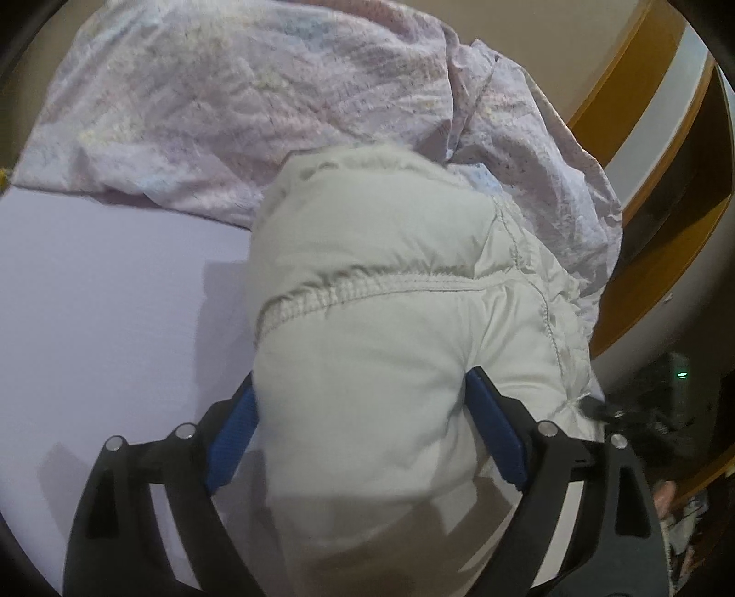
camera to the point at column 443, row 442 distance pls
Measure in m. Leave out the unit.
0.094
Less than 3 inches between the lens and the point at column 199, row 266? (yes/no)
No
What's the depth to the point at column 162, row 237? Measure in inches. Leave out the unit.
8.0
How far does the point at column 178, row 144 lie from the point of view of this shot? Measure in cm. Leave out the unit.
20.0
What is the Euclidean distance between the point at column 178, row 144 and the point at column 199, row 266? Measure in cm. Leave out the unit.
13.1
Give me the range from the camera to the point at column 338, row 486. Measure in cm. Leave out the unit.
7.8
